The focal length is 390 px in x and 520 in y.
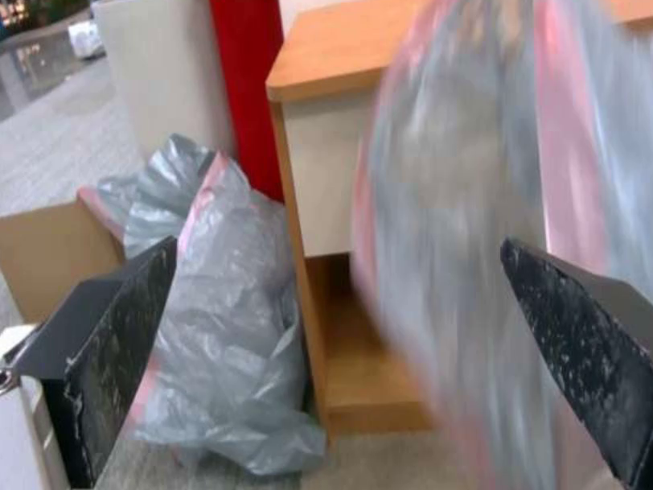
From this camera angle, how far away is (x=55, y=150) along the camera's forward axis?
6.096 feet

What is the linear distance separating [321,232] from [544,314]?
0.36 meters

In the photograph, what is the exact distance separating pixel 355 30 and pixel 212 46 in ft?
1.90

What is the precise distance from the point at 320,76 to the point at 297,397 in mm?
361

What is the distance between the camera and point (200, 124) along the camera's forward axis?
99.0 centimetres

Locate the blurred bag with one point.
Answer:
(463, 232)

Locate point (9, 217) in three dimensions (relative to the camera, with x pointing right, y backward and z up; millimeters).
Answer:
(-695, -811, 45)

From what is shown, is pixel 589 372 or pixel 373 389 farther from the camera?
pixel 373 389

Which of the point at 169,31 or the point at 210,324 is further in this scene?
the point at 169,31

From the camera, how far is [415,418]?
59.4 cm

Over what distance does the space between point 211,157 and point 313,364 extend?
1.753 feet

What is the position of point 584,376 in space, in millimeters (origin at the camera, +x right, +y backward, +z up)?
(59, -93, -23)

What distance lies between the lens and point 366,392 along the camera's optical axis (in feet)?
1.94

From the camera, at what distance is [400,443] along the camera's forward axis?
602 mm

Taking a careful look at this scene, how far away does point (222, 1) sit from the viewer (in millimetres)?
799

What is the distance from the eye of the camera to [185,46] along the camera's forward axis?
91.1 centimetres

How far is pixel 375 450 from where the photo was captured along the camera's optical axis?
1.971ft

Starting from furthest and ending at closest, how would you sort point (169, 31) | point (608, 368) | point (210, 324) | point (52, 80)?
point (52, 80), point (169, 31), point (210, 324), point (608, 368)
